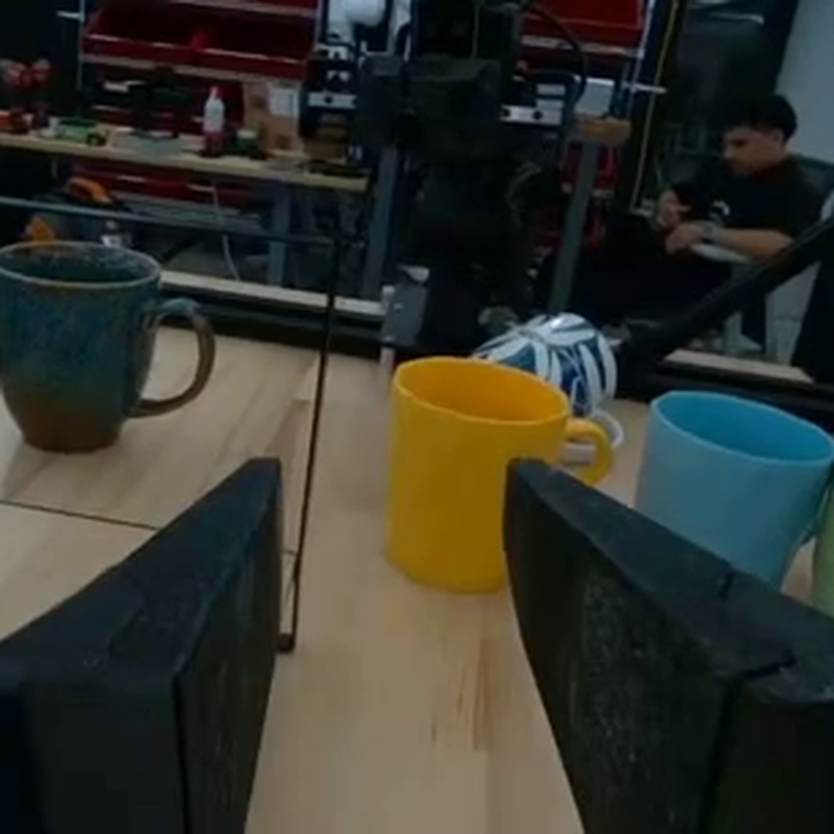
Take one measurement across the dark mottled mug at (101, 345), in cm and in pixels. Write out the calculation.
Physical span: about 12.2 cm
Endpoints: (101, 245), (101, 446)
Span in the image = 446 - 245 = 201 px
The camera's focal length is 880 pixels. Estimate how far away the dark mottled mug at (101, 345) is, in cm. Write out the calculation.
Distance = focal length * physical span / span in the image = 880 * 12.2 / 201 = 53.4 cm
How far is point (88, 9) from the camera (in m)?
3.821
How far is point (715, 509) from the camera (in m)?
0.425
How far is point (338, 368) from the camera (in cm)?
76.2
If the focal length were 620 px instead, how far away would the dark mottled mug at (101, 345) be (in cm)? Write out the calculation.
Distance = focal length * physical span / span in the image = 620 * 12.2 / 201 = 37.6 cm
